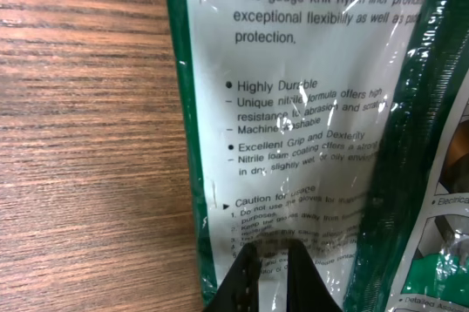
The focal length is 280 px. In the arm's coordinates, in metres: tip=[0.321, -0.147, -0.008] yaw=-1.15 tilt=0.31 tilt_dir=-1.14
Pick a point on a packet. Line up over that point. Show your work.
Packet: at (461, 196)
Going straight down, the gripper lands at: (270, 257)
Error right in the picture ≈ 0.065 m
Error up in the picture ≈ 0.018 m
Picture right, in the arm's axes = (cos(yaw), sin(yaw)) = (cos(-1.15), sin(-1.15)) = (0.408, -0.913)
Picture up, in the arm's axes = (-sin(yaw), cos(yaw)) = (0.913, 0.408)
Move = error right × picture right + error up × picture up = 0.065 × (0.408, -0.913) + 0.018 × (0.913, 0.408) = (0.043, -0.052) m
Goal = tip + move = (0.321, -0.147) + (0.043, -0.052) = (0.364, -0.199) m
Length of the move = √(0.043² + (-0.052)²) = 0.067 m
Lined up before the move (within 0.02 m)? 0.067 ≥ 0.02, so no
